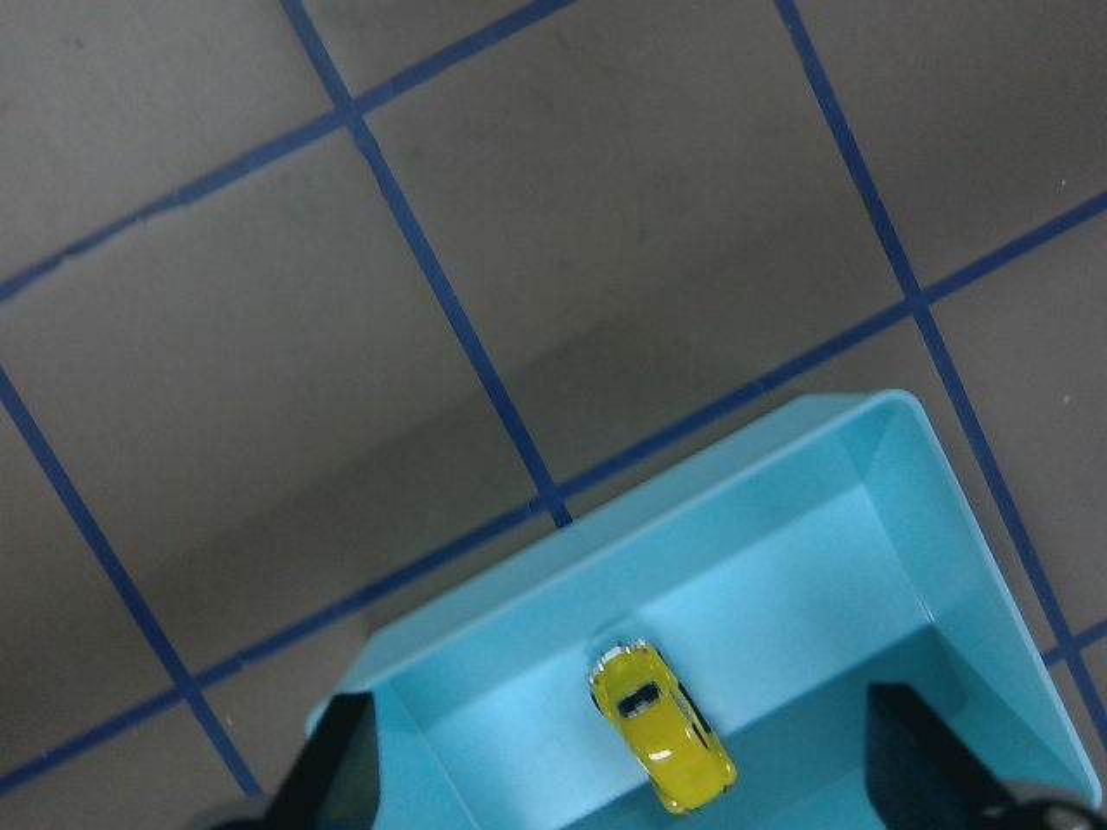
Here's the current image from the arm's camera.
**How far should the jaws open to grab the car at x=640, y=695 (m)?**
about 0.043 m

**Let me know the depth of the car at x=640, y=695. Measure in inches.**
about 17.6 in

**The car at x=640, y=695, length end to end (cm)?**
about 10.5 cm

